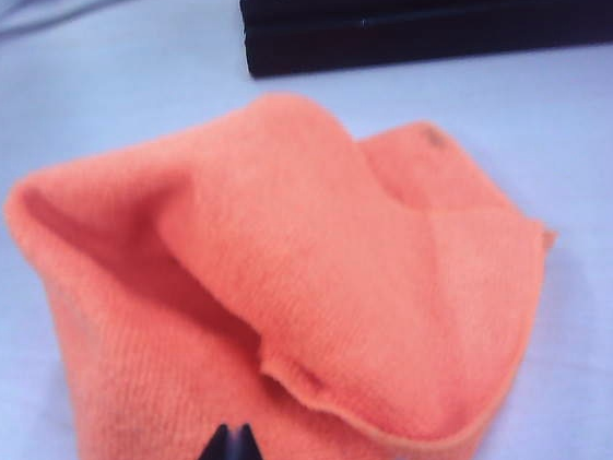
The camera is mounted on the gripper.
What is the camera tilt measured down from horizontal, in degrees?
47

